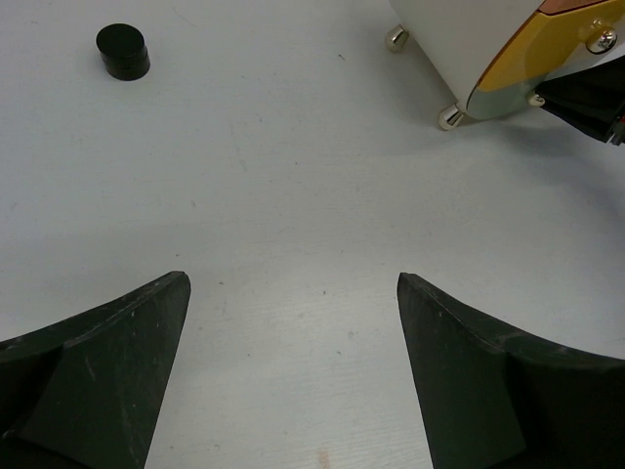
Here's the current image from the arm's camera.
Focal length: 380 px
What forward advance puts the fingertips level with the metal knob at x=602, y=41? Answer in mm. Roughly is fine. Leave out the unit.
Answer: 258
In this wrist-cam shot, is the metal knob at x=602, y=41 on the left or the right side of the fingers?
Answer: right
